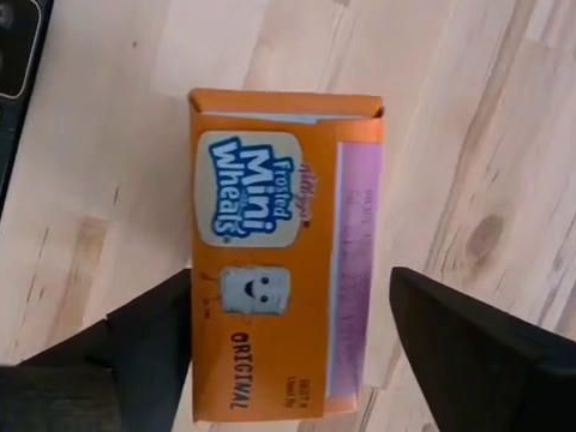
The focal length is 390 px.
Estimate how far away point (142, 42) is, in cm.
18.5
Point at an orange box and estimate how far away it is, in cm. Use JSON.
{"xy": [286, 145], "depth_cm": 7.2}
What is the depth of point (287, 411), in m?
0.082
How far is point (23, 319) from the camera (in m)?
0.198
